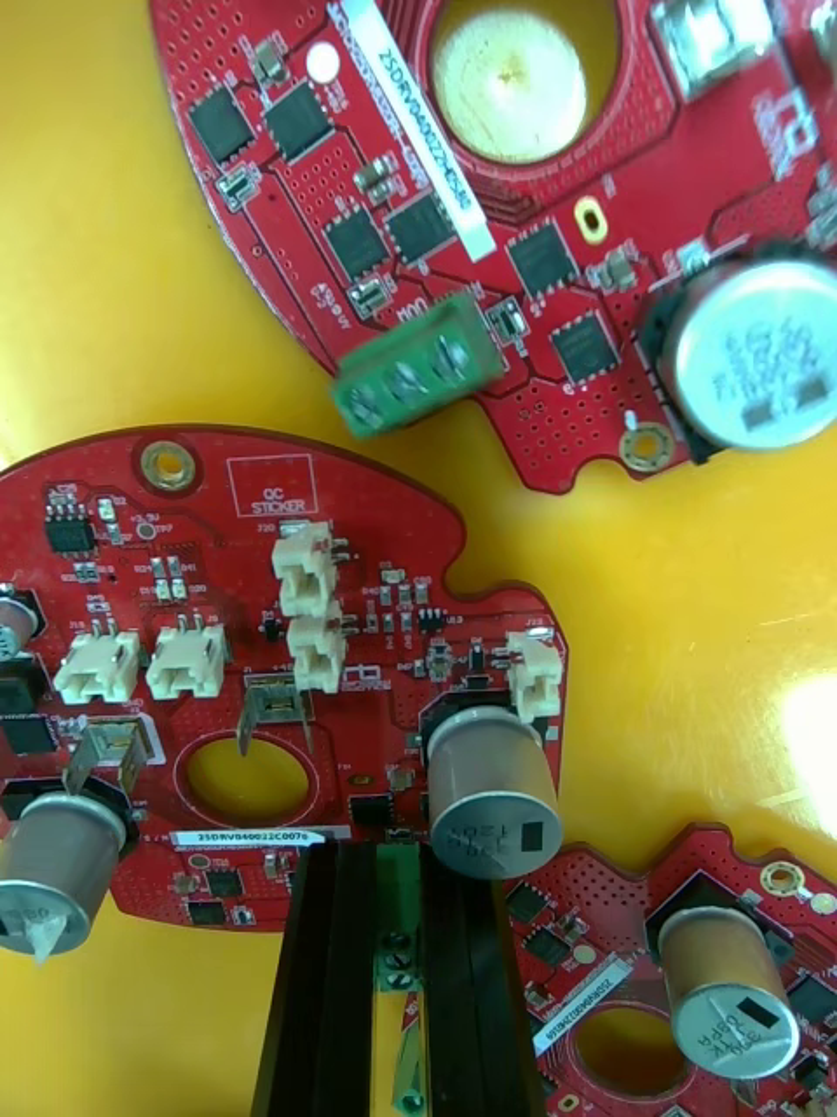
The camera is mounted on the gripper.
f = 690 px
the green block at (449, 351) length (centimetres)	1.7
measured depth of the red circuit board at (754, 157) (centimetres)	6.7
